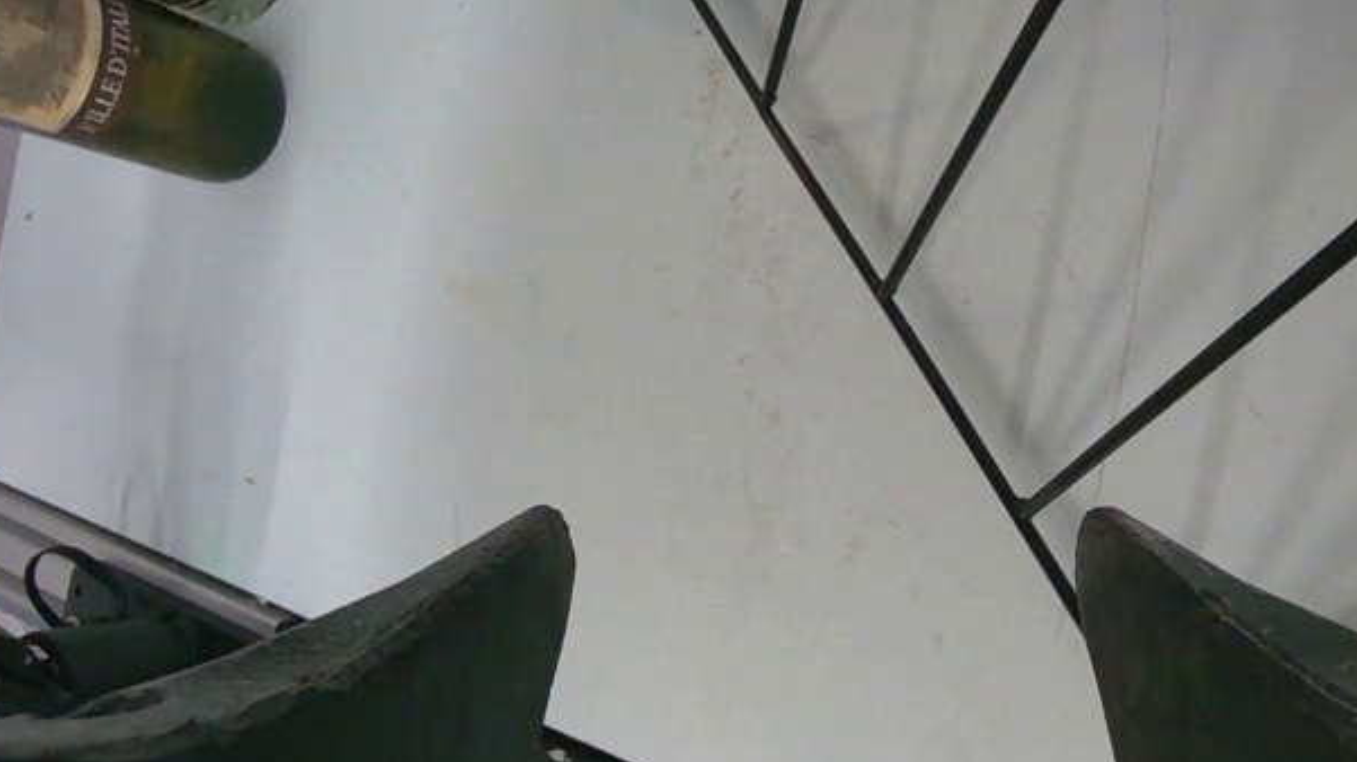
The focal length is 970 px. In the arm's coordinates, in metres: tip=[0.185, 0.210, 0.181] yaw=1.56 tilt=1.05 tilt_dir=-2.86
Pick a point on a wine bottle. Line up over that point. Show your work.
Wine bottle: pixel (3, 39)
Where the gripper would land: (1078, 517)
Offset right in the picture ~ -0.374 m
Offset up in the picture ~ 0.187 m
Picture right, in the arm's axes = (cos(yaw), sin(yaw)) = (cos(1.56), sin(1.56)) = (0.011, 1.000)
Picture up, in the arm's axes = (-sin(yaw), cos(yaw)) = (-1.000, 0.011)
Move = offset right * picture right + offset up * picture up = -0.374 * (0.011, 1.000) + 0.187 * (-1.000, 0.011) = (-0.191, -0.372) m
New position = tip + move = (0.185, 0.210) + (-0.191, -0.372) = (-0.006, -0.162) m
Distance to move = sqrt((-0.191)**2 + (-0.372)**2) = 0.418 m
Lined up before the move (within 0.02 m)? 0.418 >= 0.02, so no
